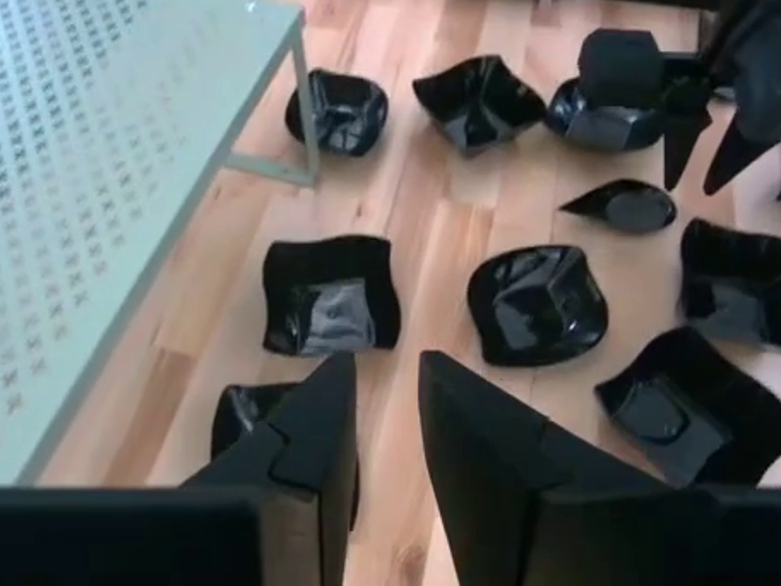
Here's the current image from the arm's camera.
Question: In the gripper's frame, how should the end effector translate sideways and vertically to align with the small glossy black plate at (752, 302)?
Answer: 265 millimeters right, 82 millimeters down

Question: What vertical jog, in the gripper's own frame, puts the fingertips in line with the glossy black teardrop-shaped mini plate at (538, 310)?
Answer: 87 millimeters down

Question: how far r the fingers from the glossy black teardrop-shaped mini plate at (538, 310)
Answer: about 285 millimeters

